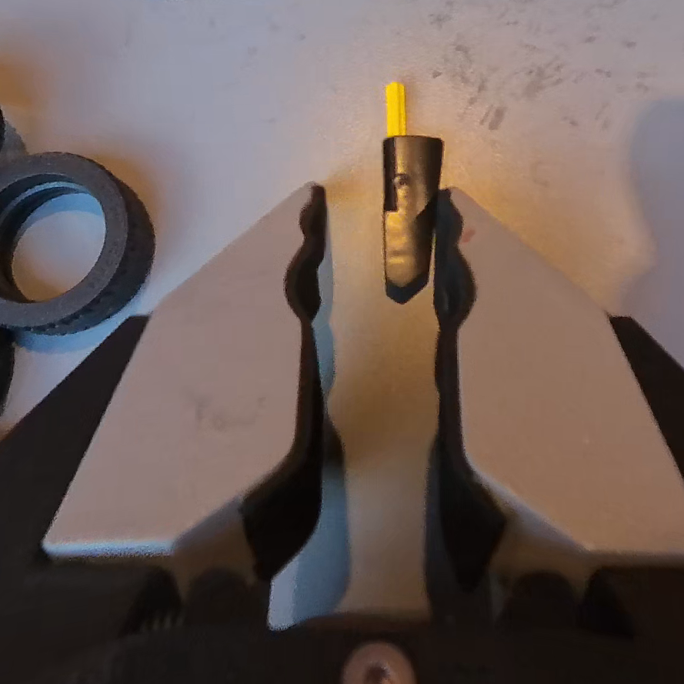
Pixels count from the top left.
[request] what is the distance from camera to the surface at <5, 3> minus the distance to the surface at <85, 171>
A rough figure will do.
[reply] About 2 centimetres.
[request] What's the depth of the surface at <91, 235> in this frame? A rough figure will do.
[reply] About 16 centimetres.
[request] How far off is the surface at <510, 308> from whoever took this picture? A rough figure will do.
[reply] About 9 centimetres.
[request] How far do you reckon the surface at <510, 308> is from the surface at <300, 623>? A rough figure will do.
[reply] About 9 centimetres.
[request] Determine the distance from the surface at <404, 535> to the surface at <85, 171>. A rough figure will do.
[reply] About 11 centimetres.
